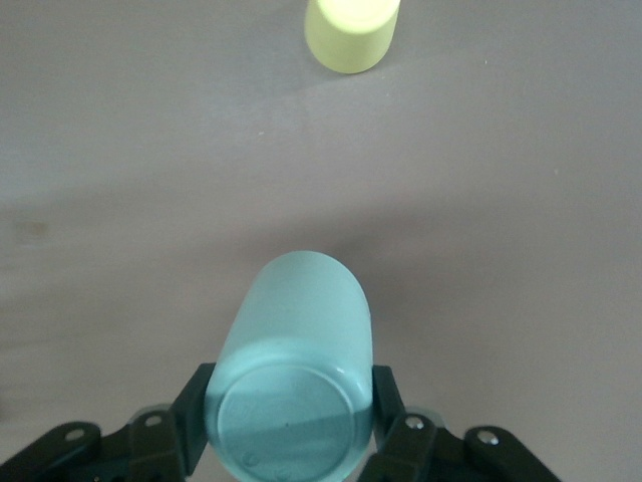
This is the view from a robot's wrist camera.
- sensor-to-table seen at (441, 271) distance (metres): 0.37
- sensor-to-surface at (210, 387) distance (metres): 0.13
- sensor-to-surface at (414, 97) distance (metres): 0.33
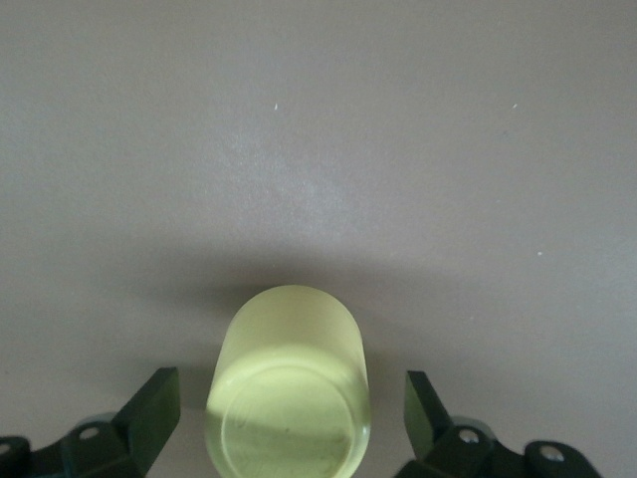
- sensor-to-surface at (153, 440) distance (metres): 0.13
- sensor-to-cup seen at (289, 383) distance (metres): 0.13
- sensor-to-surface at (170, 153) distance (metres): 0.20
